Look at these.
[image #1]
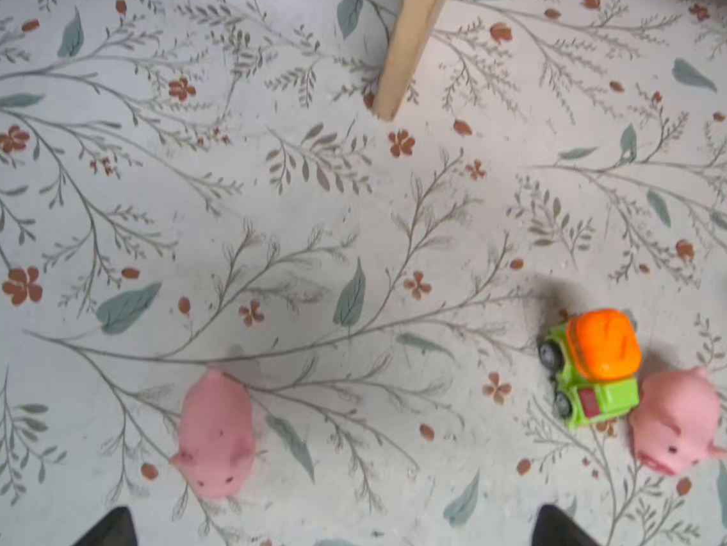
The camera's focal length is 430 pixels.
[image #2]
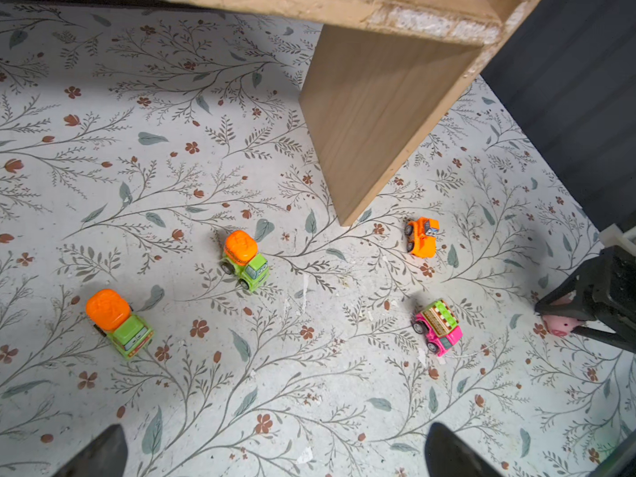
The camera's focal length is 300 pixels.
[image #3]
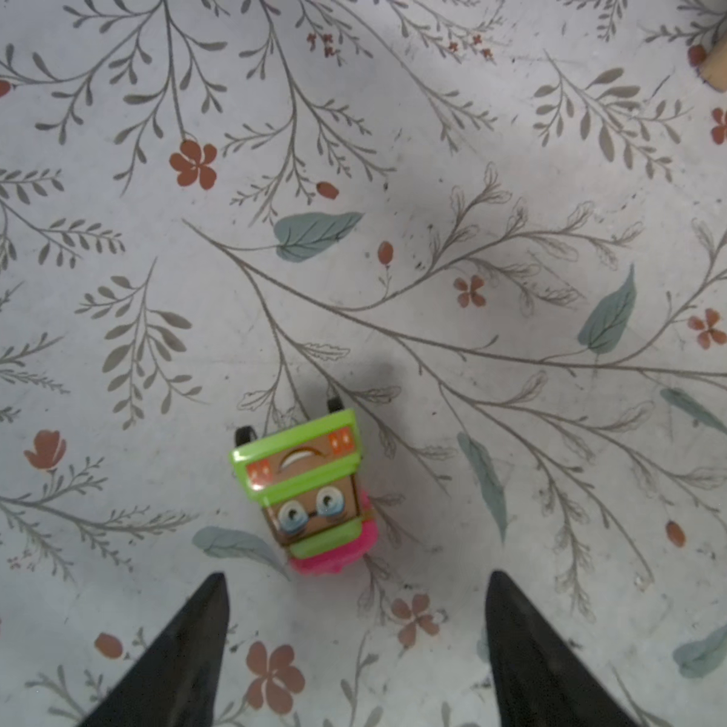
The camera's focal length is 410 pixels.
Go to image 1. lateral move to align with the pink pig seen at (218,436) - left 4.5 centimetres
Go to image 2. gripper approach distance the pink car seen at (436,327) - 19.1 centimetres
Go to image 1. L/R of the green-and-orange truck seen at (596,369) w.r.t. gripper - right
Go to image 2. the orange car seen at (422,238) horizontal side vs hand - right
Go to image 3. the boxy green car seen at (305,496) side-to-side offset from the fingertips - left 1.0 centimetres
